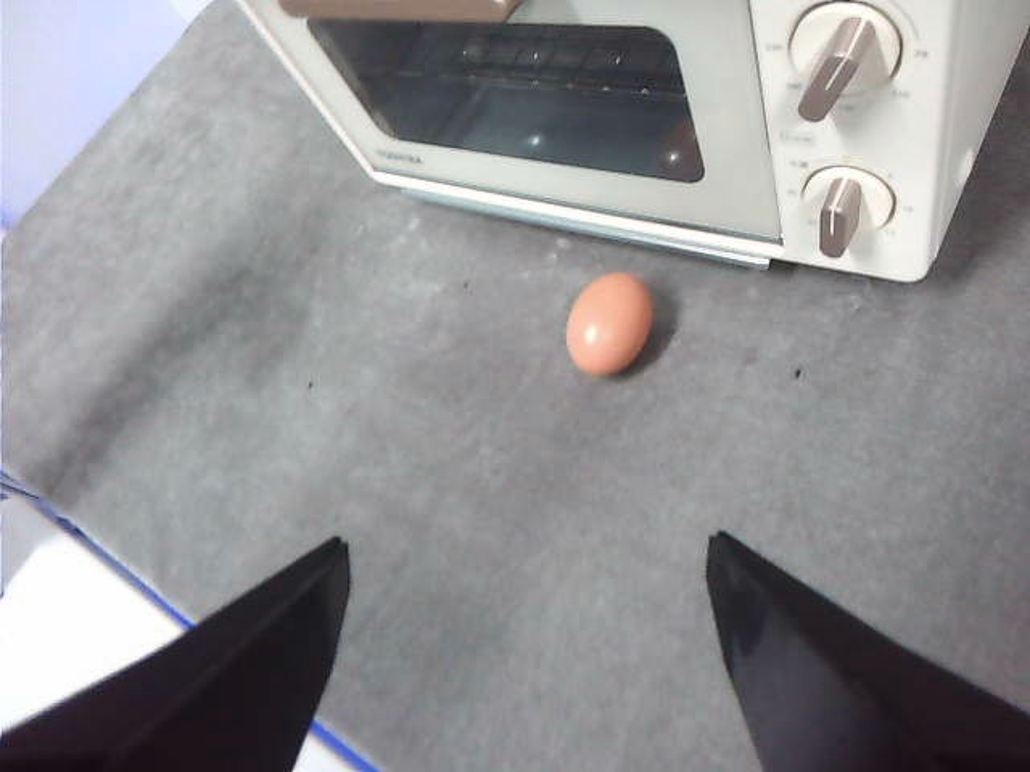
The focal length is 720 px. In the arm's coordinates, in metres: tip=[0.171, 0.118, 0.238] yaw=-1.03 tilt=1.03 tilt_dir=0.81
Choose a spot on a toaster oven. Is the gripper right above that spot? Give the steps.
Toaster oven: at (752, 132)
Where the gripper would land: (747, 748)
Gap right in the picture ≈ 0.055 m
Gap up in the picture ≈ 0.212 m
Picture right, in the arm's axes = (cos(yaw), sin(yaw)) = (cos(-1.03), sin(-1.03)) = (0.515, -0.857)
Picture up, in the arm's axes = (-sin(yaw), cos(yaw)) = (0.857, 0.515)
Move = gap right × picture right + gap up × picture up = 0.055 × (0.515, -0.857) + 0.212 × (0.857, 0.515) = (0.210, 0.062) m
New position = tip + move = (0.171, 0.118) + (0.210, 0.062) = (0.381, 0.180) m
Distance to move = √(0.210² + 0.062²) = 0.219 m
Lined up (within 0.02 m)? 0.219 ≥ 0.02, so no
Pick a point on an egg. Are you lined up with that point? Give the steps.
Egg: at (613, 309)
Where the gripper would land: (747, 748)
Gap right in the picture ≈ -0.028 m
Gap up in the picture ≈ 0.201 m
Picture right, in the arm's axes = (cos(yaw), sin(yaw)) = (cos(-1.03), sin(-1.03)) = (0.515, -0.857)
Picture up, in the arm's axes = (-sin(yaw), cos(yaw)) = (0.857, 0.515)
Move = gap right × picture right + gap up × picture up = -0.028 × (0.515, -0.857) + 0.201 × (0.857, 0.515) = (0.158, 0.128) m
New position = tip + move = (0.171, 0.118) + (0.158, 0.128) = (0.329, 0.246) m
Distance to move = √(0.158² + 0.128²) = 0.203 m
Lined up (within 0.02 m)? 0.203 ≥ 0.02, so no
